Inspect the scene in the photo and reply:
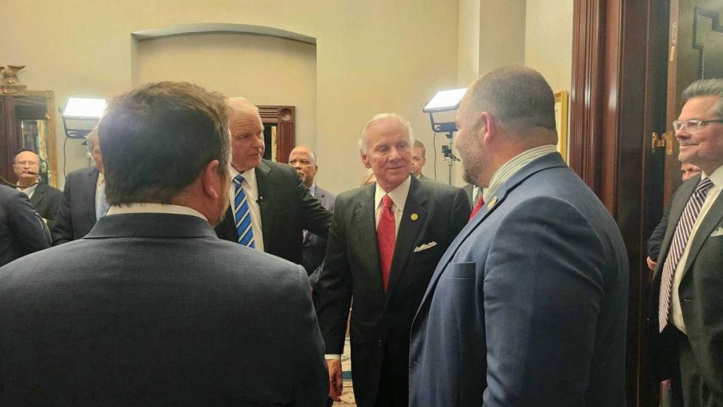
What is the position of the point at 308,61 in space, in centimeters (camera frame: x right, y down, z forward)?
(-66, -178, 673)

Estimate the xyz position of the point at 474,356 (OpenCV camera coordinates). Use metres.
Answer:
(0.24, 0.33, 1.15)

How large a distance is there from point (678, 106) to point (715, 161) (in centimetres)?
57

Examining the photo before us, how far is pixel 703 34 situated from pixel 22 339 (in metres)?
3.16

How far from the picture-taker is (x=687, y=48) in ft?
8.80

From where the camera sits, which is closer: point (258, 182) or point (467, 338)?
point (467, 338)

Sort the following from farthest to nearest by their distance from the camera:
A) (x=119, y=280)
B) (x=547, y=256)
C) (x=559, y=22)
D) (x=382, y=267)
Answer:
(x=559, y=22), (x=382, y=267), (x=547, y=256), (x=119, y=280)

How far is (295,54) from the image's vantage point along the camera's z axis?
672cm

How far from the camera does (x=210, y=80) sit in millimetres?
6594

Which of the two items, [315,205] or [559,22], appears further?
[559,22]

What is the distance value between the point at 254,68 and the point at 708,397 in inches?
232

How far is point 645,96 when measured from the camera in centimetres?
277

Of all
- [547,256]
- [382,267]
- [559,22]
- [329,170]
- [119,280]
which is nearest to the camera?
[119,280]

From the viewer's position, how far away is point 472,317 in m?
1.14

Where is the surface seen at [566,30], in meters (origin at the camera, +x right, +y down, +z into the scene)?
(1.38, -1.16, 3.62)

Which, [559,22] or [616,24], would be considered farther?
[559,22]

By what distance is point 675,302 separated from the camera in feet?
7.02

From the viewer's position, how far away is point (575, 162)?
9.99 feet

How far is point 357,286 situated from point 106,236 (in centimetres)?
128

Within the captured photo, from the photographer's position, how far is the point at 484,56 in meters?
5.42

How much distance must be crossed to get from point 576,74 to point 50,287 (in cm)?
291

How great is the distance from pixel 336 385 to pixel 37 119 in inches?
220

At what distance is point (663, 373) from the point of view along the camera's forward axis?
2.23 m
